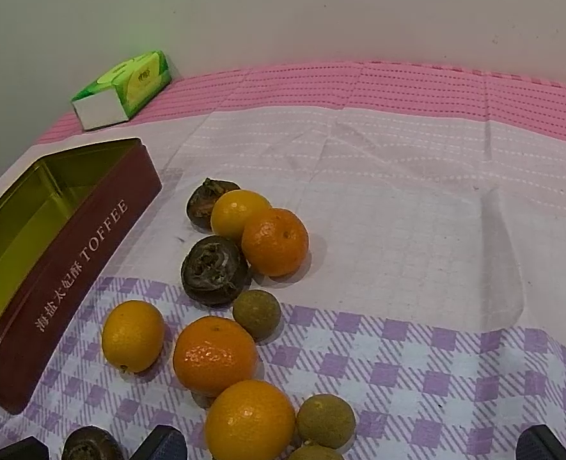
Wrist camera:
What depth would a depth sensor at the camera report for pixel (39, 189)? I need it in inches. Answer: 15.1
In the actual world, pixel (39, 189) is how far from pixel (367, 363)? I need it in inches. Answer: 15.6
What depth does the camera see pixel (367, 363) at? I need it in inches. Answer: 7.0
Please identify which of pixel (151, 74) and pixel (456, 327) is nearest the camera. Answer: pixel (456, 327)
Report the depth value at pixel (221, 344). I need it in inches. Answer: 6.6
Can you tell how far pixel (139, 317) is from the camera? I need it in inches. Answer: 7.7
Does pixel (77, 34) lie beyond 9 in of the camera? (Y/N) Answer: Y
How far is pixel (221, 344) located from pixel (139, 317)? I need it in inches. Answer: 2.3
